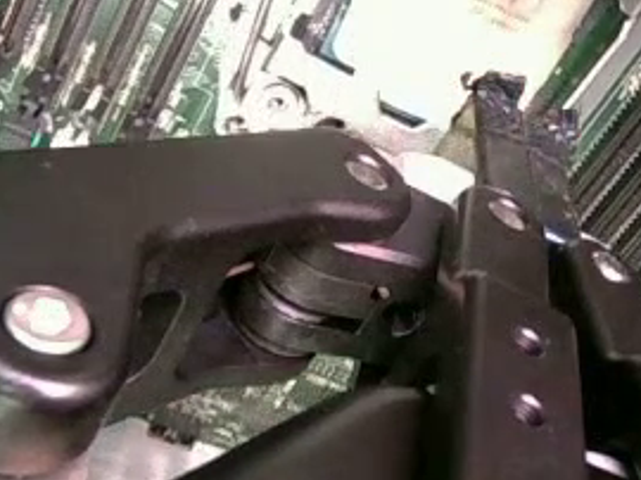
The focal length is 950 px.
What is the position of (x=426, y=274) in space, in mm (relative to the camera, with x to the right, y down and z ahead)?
(13, 4, 113)

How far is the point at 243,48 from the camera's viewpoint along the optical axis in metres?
0.197

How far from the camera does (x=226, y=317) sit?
111 millimetres

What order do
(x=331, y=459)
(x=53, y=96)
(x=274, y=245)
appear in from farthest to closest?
(x=53, y=96), (x=274, y=245), (x=331, y=459)

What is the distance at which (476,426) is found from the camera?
0.077 m

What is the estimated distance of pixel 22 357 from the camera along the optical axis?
70mm

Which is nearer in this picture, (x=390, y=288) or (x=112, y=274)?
(x=112, y=274)

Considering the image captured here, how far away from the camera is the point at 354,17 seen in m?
0.187

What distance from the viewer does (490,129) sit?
0.147 metres

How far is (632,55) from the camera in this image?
19.2 cm

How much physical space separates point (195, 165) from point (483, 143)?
58mm

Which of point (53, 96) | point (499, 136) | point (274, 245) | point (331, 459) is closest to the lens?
point (331, 459)

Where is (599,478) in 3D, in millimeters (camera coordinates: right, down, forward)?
(27, 23, 89)

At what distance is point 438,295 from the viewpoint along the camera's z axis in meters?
0.105

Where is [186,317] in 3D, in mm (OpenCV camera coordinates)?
(-13, 8, 99)

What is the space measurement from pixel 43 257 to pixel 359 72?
0.406ft

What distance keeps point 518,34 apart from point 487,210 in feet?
0.264

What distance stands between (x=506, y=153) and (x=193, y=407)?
0.146 metres

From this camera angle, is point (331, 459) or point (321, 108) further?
point (321, 108)

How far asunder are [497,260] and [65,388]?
2.11 inches

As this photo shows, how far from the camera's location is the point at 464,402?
80mm

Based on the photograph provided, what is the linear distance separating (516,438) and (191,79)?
14.2 centimetres

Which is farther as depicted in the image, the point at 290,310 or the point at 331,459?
the point at 290,310
